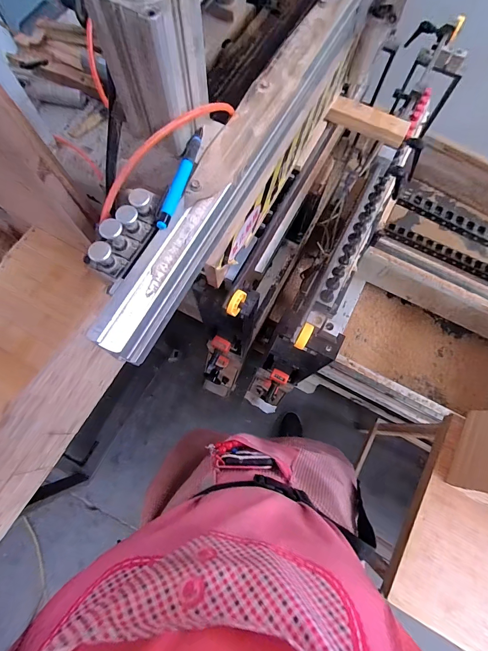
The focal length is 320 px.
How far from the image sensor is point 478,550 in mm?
690

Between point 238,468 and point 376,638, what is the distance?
300 mm

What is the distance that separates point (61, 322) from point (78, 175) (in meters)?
0.521

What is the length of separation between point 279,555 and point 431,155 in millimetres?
1922

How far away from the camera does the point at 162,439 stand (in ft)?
4.566

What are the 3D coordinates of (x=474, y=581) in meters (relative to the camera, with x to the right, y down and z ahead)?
(0.482, 0.534, 0.669)

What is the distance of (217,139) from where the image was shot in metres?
0.347

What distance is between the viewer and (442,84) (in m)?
0.896

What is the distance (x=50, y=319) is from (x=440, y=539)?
35.84 inches

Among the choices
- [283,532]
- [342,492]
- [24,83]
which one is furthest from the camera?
[24,83]

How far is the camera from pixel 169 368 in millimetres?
1377

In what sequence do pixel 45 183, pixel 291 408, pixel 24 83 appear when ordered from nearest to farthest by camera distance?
pixel 45 183, pixel 24 83, pixel 291 408

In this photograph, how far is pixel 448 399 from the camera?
1409 millimetres

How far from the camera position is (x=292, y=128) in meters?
0.484

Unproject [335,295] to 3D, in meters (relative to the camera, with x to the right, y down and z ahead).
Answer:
(0.200, -0.065, 0.697)

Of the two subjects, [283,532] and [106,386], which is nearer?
[283,532]

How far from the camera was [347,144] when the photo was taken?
1192mm

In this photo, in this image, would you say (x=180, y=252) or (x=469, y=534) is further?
(x=469, y=534)

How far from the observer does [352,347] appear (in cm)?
148.3

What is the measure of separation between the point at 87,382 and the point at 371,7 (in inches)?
32.47

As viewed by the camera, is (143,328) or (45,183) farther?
(45,183)

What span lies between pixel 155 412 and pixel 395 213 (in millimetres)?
1556

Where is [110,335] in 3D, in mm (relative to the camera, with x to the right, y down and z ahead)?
(-119, 9, 286)
